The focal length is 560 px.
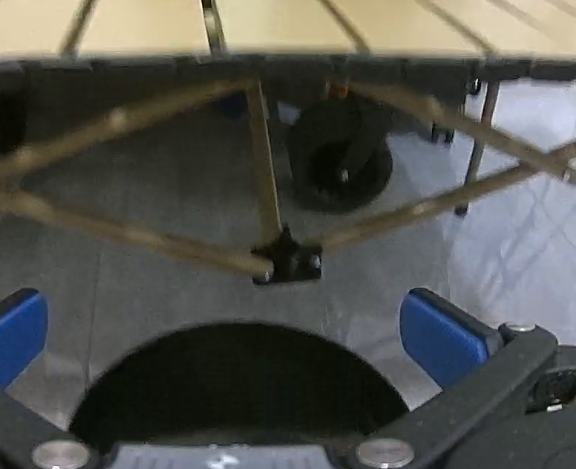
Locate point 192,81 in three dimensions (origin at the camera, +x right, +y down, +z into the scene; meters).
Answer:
(-0.036, -0.058, 0.204)

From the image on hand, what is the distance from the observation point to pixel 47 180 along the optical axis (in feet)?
3.106

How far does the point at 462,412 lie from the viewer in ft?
0.243

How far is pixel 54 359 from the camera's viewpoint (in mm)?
665

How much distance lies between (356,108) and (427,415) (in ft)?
2.667

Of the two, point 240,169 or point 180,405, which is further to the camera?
point 240,169

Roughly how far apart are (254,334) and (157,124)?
82.4 centimetres

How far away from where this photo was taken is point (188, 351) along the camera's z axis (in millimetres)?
391

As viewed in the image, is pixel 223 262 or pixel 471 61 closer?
pixel 471 61

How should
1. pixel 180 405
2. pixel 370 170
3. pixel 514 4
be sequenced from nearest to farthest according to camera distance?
1. pixel 514 4
2. pixel 180 405
3. pixel 370 170

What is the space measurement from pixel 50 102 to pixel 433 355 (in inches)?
47.95

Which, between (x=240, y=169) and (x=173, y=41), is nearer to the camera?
(x=173, y=41)

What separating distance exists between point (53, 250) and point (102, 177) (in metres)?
0.208

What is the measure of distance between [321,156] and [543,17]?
24.49 inches

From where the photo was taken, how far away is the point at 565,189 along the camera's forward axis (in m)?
1.061

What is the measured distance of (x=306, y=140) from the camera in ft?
2.888

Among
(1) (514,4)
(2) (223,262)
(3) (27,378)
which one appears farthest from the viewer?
(3) (27,378)

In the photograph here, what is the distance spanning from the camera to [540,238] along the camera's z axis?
0.936 m

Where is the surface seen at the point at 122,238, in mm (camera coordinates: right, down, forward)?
(-105, 4, 342)

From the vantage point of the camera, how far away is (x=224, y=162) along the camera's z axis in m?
1.037

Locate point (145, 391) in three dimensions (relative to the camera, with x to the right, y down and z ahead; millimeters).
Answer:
(-100, 116, 385)

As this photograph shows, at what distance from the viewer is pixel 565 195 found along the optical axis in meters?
1.044

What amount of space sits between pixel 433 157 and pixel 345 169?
31.6cm
